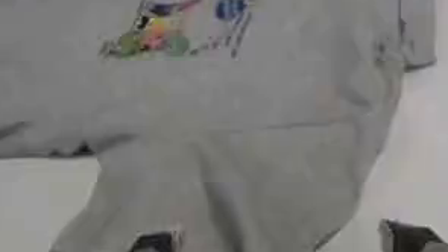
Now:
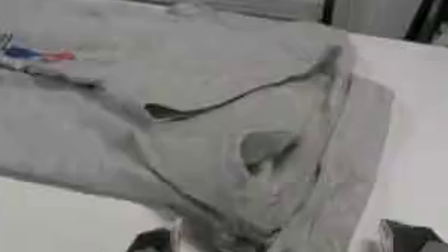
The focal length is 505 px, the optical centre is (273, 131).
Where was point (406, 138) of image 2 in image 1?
out of view
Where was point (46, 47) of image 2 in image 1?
out of view
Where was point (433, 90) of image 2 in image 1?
out of view
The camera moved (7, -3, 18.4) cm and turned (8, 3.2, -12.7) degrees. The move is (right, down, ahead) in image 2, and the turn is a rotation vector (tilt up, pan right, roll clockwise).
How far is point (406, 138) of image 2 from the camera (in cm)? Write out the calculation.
Same point in image 1: out of view, so can't triangulate
Depth ≈ 33.4 cm
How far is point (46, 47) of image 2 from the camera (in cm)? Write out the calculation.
Same point in image 1: out of view, so can't triangulate
Depth ≈ 42.6 cm
